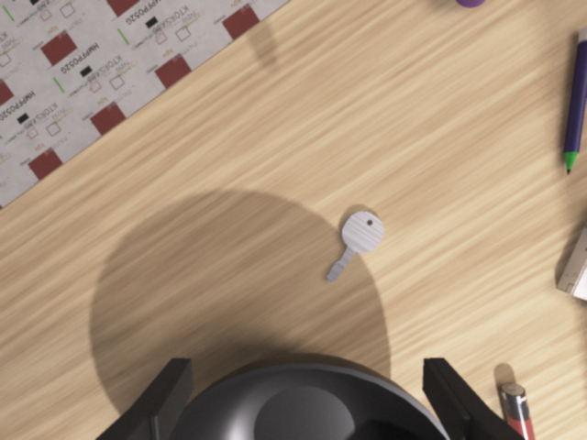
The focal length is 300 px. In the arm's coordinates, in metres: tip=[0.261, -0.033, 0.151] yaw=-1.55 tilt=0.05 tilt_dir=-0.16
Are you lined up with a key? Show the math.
Key: pixel (357, 239)
Going straight down, the gripper lands at: (303, 288)
Gap right in the picture ~ 0.037 m
Gap up in the picture ~ 0.035 m
Picture right, in the arm's axes = (cos(yaw), sin(yaw)) = (cos(-1.55), sin(-1.55)) = (0.021, -1.000)
Picture up, in the arm's axes = (-sin(yaw), cos(yaw)) = (1.000, 0.021)
Move = gap right * picture right + gap up * picture up = 0.037 * (0.021, -1.000) + 0.035 * (1.000, 0.021) = (0.036, -0.036) m
Target = tip + move = (0.261, -0.033) + (0.036, -0.036) = (0.297, -0.069) m
Length of the move = sqrt(0.036**2 + (-0.036)**2) = 0.051 m
Lined up (within 0.02 m)? 0.051 >= 0.02, so no
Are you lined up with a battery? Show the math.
Battery: pixel (517, 409)
Going straight down, the gripper lands at: (303, 288)
Gap right in the picture ~ 0.145 m
Gap up in the picture ~ -0.082 m
Picture right, in the arm's axes = (cos(yaw), sin(yaw)) = (cos(-1.55), sin(-1.55)) = (0.021, -1.000)
Picture up, in the arm's axes = (-sin(yaw), cos(yaw)) = (1.000, 0.021)
Move = gap right * picture right + gap up * picture up = 0.145 * (0.021, -1.000) + (-0.082) * (1.000, 0.021) = (-0.079, -0.147) m
Target = tip + move = (0.261, -0.033) + (-0.079, -0.147) = (0.182, -0.180) m
Length of the move = sqrt((-0.079)**2 + (-0.147)**2) = 0.167 m
Lined up (within 0.02 m)? 0.167 >= 0.02, so no
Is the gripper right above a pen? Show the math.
Pen: pixel (577, 103)
Going straight down, the gripper lands at: (303, 288)
Gap right in the picture ~ 0.177 m
Gap up in the picture ~ 0.122 m
Picture right, in the arm's axes = (cos(yaw), sin(yaw)) = (cos(-1.55), sin(-1.55)) = (0.021, -1.000)
Picture up, in the arm's axes = (-sin(yaw), cos(yaw)) = (1.000, 0.021)
Move = gap right * picture right + gap up * picture up = 0.177 * (0.021, -1.000) + 0.122 * (1.000, 0.021) = (0.126, -0.174) m
Target = tip + move = (0.261, -0.033) + (0.126, -0.174) = (0.387, -0.207) m
Length of the move = sqrt(0.126**2 + (-0.174)**2) = 0.215 m
Lined up (within 0.02 m)? 0.215 >= 0.02, so no
